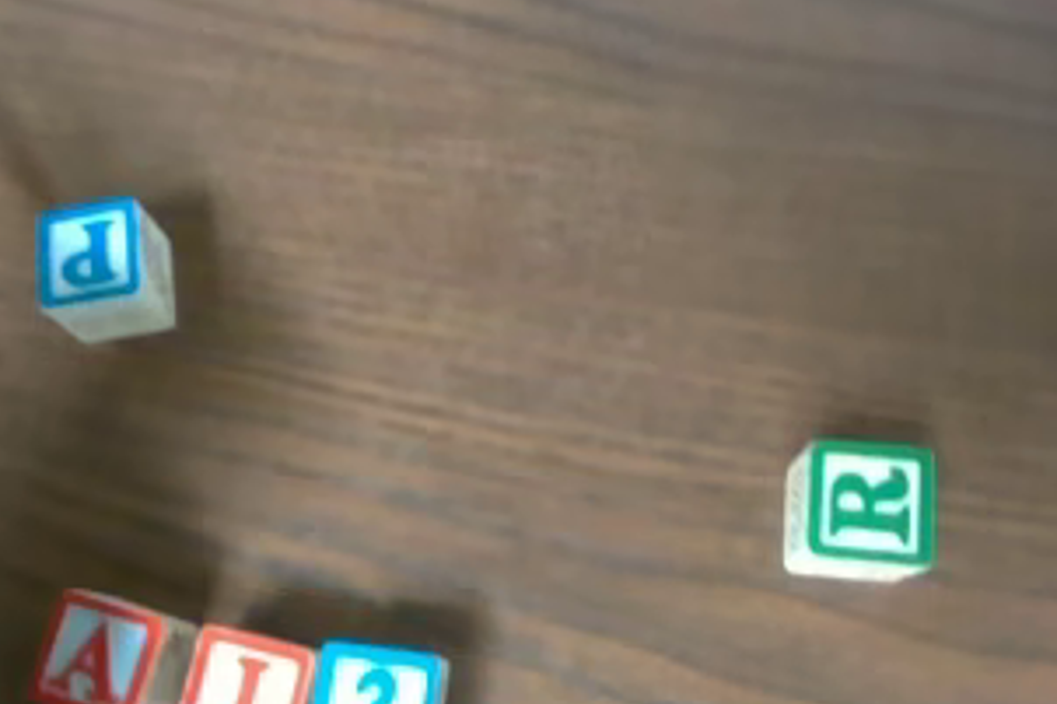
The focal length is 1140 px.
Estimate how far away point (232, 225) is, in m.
0.35
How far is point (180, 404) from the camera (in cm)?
33.5
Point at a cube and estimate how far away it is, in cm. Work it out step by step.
Location: (103, 246)
Edge pixels: (98, 201), (111, 337)
Apparent size = √((111 − 98)² + (337 − 201)²) = 137 px
True size ≈ 3.9 cm
Distance = focal length × true size ÷ apparent size = 1140 × 3.9 ÷ 137 = 32.5 cm
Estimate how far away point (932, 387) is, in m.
0.31
